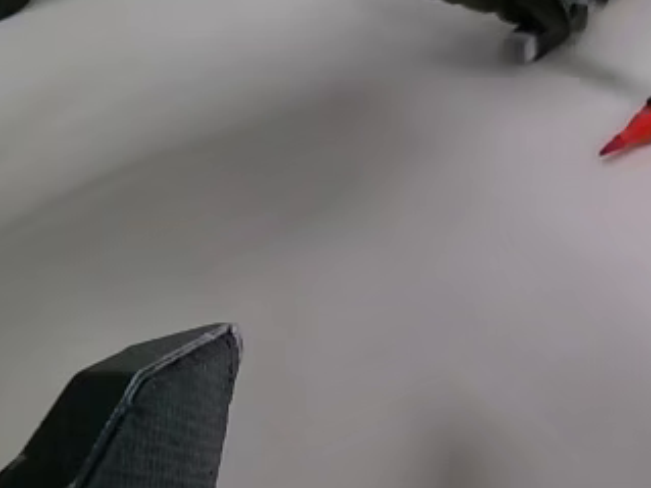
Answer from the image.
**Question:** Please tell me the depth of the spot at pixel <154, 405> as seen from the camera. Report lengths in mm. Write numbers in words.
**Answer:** Seventy-six millimetres

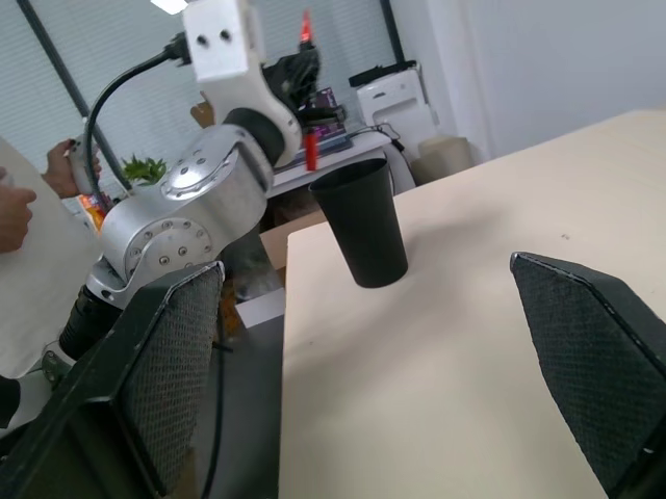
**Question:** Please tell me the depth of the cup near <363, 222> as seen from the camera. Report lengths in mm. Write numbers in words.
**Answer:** Three hundred eighty-three millimetres

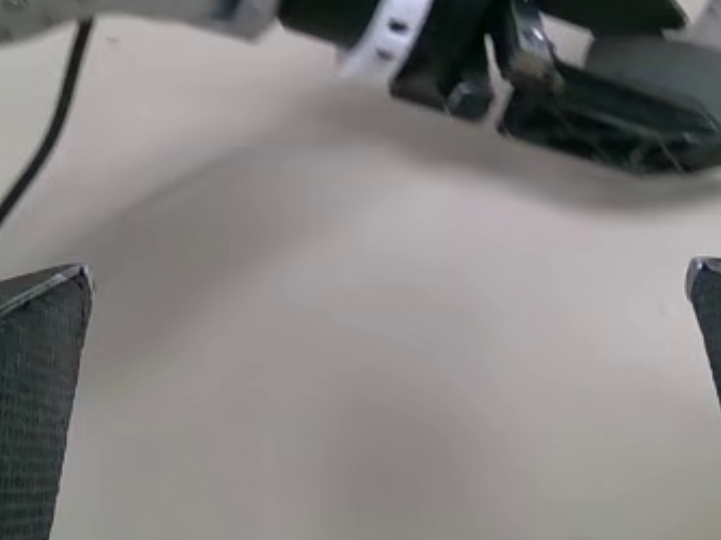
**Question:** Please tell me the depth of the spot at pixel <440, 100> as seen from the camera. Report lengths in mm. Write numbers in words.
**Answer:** Two hundred sixty-five millimetres

